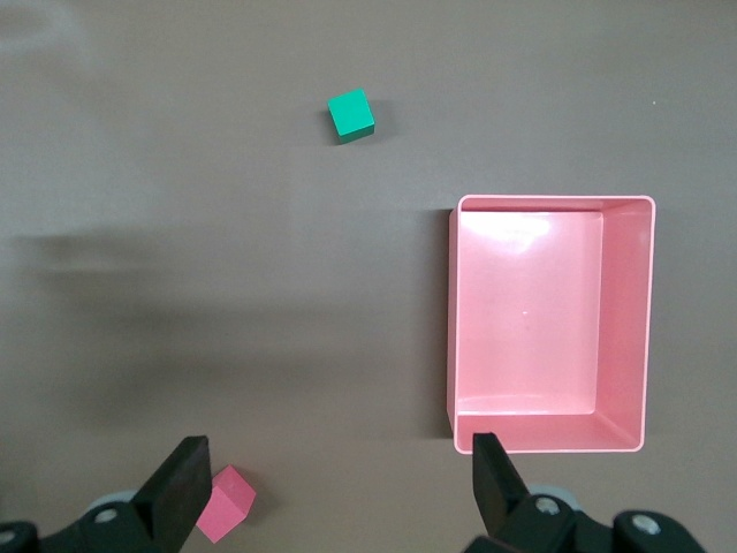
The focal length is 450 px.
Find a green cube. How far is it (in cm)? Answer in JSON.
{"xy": [350, 114], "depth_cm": 57.8}
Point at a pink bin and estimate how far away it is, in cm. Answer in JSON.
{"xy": [552, 326], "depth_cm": 64.7}
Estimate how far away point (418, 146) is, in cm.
62.5
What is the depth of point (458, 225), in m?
0.552
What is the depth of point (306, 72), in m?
0.616
